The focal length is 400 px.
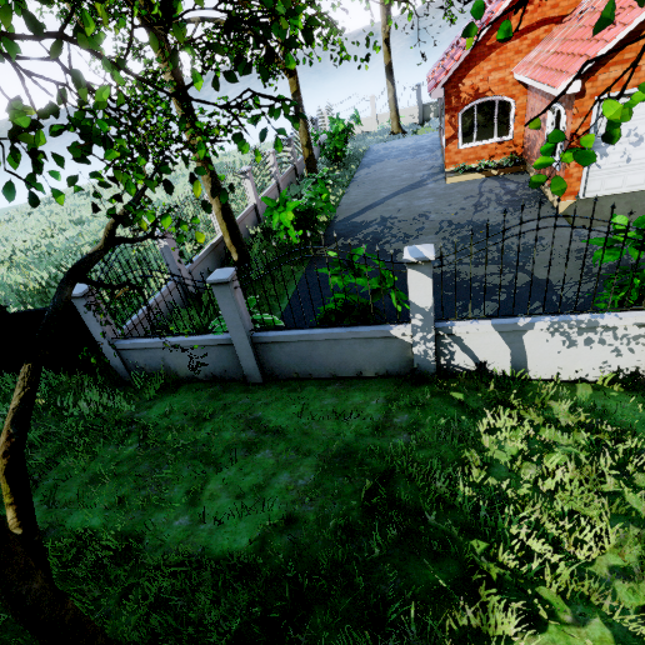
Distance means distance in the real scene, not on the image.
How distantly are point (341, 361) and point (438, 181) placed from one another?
1326 cm

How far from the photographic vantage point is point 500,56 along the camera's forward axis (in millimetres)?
15892

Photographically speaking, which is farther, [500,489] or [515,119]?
[515,119]

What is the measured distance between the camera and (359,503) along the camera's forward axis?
5.20 m

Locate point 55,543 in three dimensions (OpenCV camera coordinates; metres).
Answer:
(-3.83, 3.17, 5.23)

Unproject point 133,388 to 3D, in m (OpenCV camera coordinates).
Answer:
(-4.24, 1.49, 8.53)

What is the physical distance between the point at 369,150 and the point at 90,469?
25812 mm

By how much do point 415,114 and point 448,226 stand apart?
22.2 meters

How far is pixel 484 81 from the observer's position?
53.7 feet

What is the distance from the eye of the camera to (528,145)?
646 inches

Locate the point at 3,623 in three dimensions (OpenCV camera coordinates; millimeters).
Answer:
(-4059, 3826, 4503)

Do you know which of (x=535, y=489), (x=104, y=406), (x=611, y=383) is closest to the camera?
(x=535, y=489)

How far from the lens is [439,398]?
262 inches

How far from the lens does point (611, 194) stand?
479 inches

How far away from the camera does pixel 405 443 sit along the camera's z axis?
19.4ft

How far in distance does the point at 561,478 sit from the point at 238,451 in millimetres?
4521

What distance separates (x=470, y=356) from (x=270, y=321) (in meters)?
4.79

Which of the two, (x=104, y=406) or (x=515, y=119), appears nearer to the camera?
(x=104, y=406)

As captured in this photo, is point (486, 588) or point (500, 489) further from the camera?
point (500, 489)

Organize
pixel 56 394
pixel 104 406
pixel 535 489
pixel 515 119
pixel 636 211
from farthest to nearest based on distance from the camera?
pixel 515 119, pixel 636 211, pixel 56 394, pixel 104 406, pixel 535 489

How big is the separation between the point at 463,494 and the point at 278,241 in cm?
1122

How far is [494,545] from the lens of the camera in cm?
441

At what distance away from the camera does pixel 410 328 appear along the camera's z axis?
267 inches
